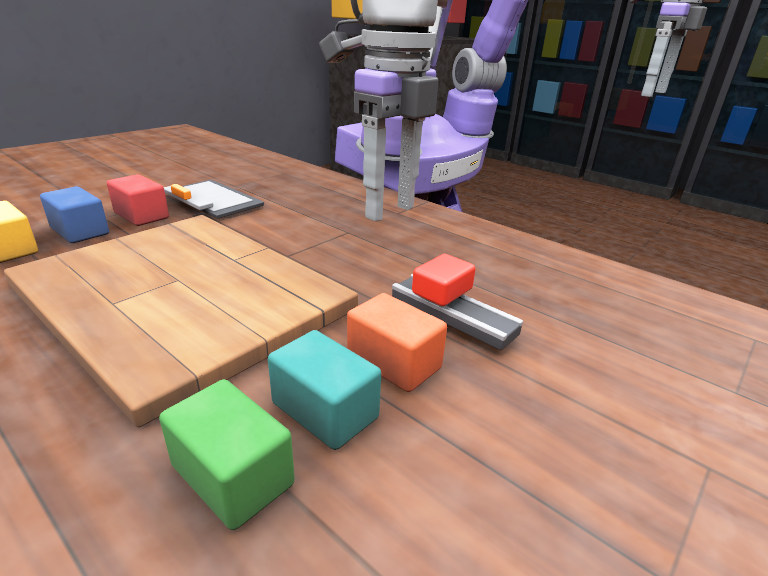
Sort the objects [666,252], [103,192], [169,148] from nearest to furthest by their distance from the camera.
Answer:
[103,192] < [169,148] < [666,252]

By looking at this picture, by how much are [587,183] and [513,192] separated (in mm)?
737

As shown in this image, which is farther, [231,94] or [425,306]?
[231,94]

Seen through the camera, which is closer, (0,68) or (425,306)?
(425,306)

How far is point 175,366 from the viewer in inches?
18.23

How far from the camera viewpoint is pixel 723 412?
0.474 metres

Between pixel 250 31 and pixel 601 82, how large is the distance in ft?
8.411

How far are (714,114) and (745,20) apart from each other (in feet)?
1.820

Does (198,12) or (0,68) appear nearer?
(0,68)

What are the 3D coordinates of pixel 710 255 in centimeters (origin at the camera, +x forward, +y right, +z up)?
(278.0, 188.0, 18.7)

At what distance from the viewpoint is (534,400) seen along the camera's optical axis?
18.84 inches

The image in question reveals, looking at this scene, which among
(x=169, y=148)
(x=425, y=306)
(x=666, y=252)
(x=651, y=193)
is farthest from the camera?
(x=651, y=193)

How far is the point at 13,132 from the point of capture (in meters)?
2.415

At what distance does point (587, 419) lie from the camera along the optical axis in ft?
1.505

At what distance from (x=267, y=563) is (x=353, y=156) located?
111.6 cm

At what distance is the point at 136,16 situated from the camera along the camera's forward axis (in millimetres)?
2638

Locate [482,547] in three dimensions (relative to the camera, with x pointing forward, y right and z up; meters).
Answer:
(0.344, 0.070, -0.185)

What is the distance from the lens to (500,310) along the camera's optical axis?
2.040ft

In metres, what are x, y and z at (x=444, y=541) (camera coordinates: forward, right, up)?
(0.347, 0.043, -0.182)

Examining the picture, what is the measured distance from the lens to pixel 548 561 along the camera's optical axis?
0.337 m

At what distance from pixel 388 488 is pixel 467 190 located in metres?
3.420

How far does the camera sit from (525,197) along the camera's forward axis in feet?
11.612

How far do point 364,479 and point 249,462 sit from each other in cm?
10.3
